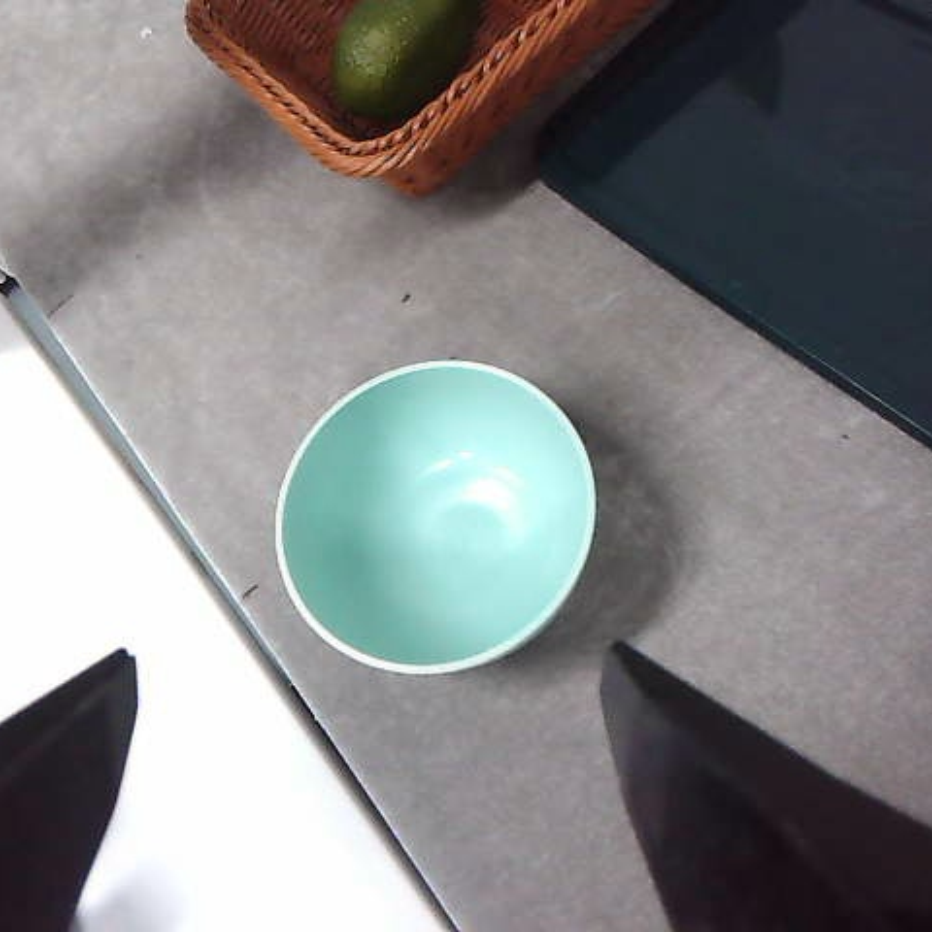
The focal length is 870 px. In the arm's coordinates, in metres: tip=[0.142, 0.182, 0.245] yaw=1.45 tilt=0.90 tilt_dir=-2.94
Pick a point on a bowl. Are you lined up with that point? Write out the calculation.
Bowl: pixel (435, 525)
Where the gripper would land if lowered straight down: (601, 817)
Offset right in the image ≈ -0.054 m
Offset up in the image ≈ 0.115 m
Image right, in the arm's axes = (cos(yaw), sin(yaw)) = (cos(1.45), sin(1.45)) = (0.121, 0.993)
Image up, in the arm's axes = (-sin(yaw), cos(yaw)) = (-0.993, 0.121)
Move = offset right × image right + offset up × image up = -0.054 × (0.121, 0.993) + 0.115 × (-0.993, 0.121) = (-0.121, -0.040) m
New position = tip + move = (0.142, 0.182) + (-0.121, -0.040) = (0.021, 0.142) m
Length of the move = √((-0.121)² + (-0.040)²) = 0.127 m
Lined up (within 0.02 m)? 0.127 ≥ 0.02, so no
